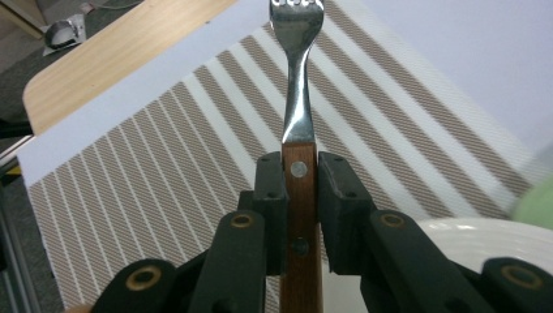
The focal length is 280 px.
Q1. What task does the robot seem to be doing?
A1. It seems to be picking up or placing a piece of cutlery at a table setting.

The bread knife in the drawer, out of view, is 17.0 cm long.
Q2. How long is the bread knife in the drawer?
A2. The bread knife in the drawer is 17.0 cm long.

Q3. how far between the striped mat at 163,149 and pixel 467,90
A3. About 8.7 inches.

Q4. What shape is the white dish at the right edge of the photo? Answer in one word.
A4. Round

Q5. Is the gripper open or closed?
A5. The gripper is closed around a wooden handle.

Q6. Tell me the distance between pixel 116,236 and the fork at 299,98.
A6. About 6.9 inches.

